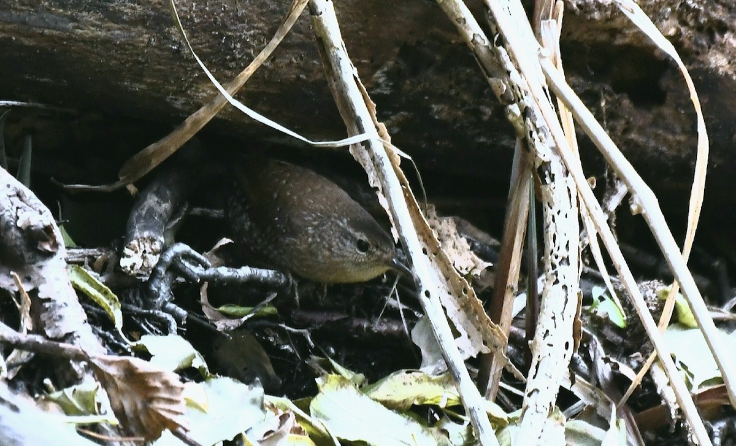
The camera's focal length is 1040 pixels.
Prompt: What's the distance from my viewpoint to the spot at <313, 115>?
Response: Approx. 17.7 inches.

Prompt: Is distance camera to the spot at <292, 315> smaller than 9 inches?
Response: No.

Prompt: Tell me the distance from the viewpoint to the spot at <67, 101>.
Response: Approx. 17.0 inches.

